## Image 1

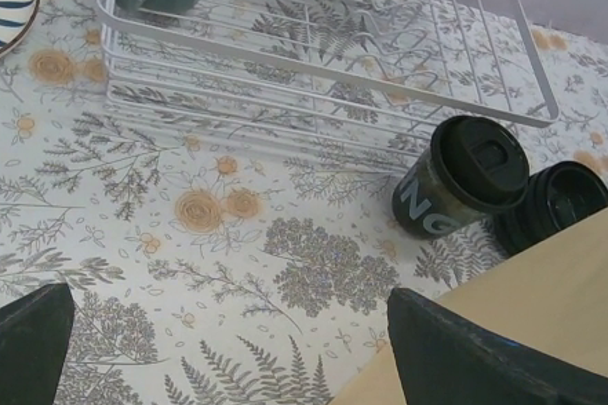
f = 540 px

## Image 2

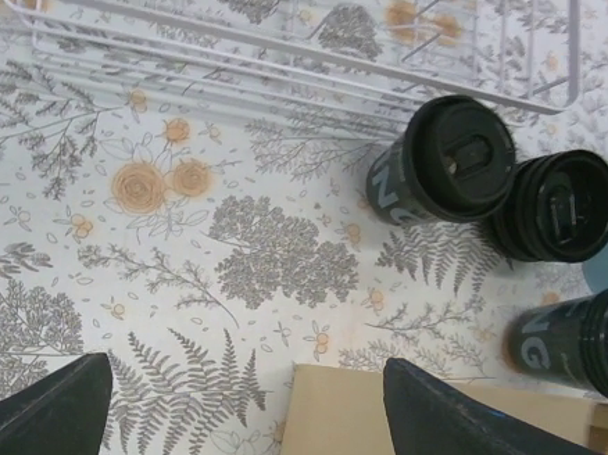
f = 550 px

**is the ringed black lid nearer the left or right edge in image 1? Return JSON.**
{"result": "right"}

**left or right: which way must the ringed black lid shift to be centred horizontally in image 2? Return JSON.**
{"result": "left"}

